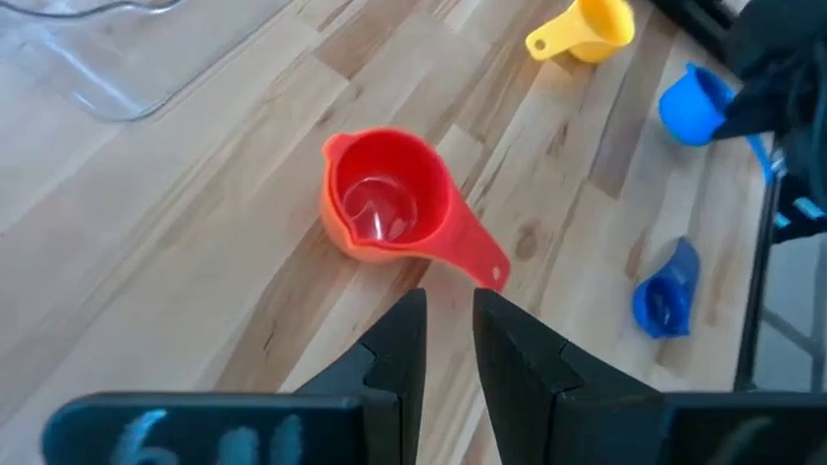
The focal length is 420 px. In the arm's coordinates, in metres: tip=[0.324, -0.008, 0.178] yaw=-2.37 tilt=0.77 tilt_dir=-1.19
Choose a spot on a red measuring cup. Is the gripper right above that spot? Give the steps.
Red measuring cup: pixel (397, 213)
Spot straight below the gripper: (332, 356)
Error right in the picture ~ 0.039 m
Error up in the picture ~ 0.102 m
Picture right, in the arm's axes = (cos(yaw), sin(yaw)) = (cos(-2.37), sin(-2.37)) = (-0.717, -0.697)
Picture up, in the arm's axes = (-sin(yaw), cos(yaw)) = (0.697, -0.717)
Move = error right * picture right + error up * picture up = 0.039 * (-0.717, -0.697) + 0.102 * (0.697, -0.717) = (0.043, -0.100) m
Target = tip + move = (0.324, -0.008) + (0.043, -0.100) = (0.367, -0.108) m
Length of the move = sqrt(0.043**2 + (-0.100)**2) = 0.109 m
Lined up (within 0.02 m)? 0.109 >= 0.02, so no
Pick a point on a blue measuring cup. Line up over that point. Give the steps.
Blue measuring cup: pixel (699, 96)
Spot straight below the gripper: (332, 356)
Error right in the picture ~ 0.320 m
Error up in the picture ~ 0.241 m
Picture right, in the arm's axes = (cos(yaw), sin(yaw)) = (cos(-2.37), sin(-2.37)) = (-0.717, -0.697)
Picture up, in the arm's axes = (-sin(yaw), cos(yaw)) = (0.697, -0.717)
Move = error right * picture right + error up * picture up = 0.320 * (-0.717, -0.697) + 0.241 * (0.697, -0.717) = (-0.061, -0.396) m
Target = tip + move = (0.324, -0.008) + (-0.061, -0.396) = (0.263, -0.404) m
Length of the move = sqrt((-0.061)**2 + (-0.396)**2) = 0.401 m
Already lined up (within 0.02 m)? 0.401 >= 0.02, so no
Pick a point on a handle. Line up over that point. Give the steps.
Handle: pixel (463, 246)
Spot straight below the gripper: (332, 356)
Error right in the picture ~ 0.071 m
Error up in the picture ~ 0.067 m
Picture right, in the arm's axes = (cos(yaw), sin(yaw)) = (cos(-2.37), sin(-2.37)) = (-0.717, -0.697)
Picture up, in the arm's axes = (-sin(yaw), cos(yaw)) = (0.697, -0.717)
Move = error right * picture right + error up * picture up = 0.071 * (-0.717, -0.697) + 0.067 * (0.697, -0.717) = (-0.004, -0.098) m
Target = tip + move = (0.324, -0.008) + (-0.004, -0.098) = (0.320, -0.106) m
Length of the move = sqrt((-0.004)**2 + (-0.098)**2) = 0.098 m
Already lined up (within 0.02 m)? 0.098 >= 0.02, so no
